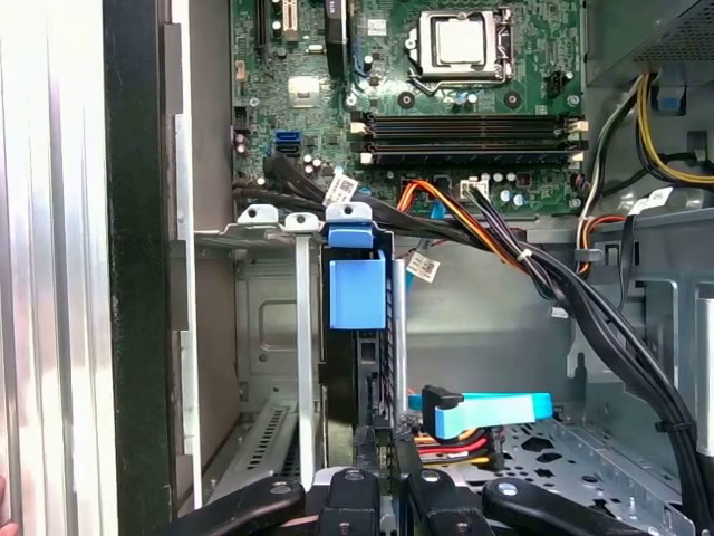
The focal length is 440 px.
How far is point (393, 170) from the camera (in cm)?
30.4
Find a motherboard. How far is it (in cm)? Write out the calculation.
Location: (454, 94)
Opposite edges: (233, 108), (580, 108)
Apparent size = 580 − 233 = 347 px
Real size ≈ 24.2 cm
Depth = focal length × real size ÷ apparent size = 440 × 24.2 ÷ 347 = 30.7 cm
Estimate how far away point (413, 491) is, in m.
0.108
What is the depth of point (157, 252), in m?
0.148
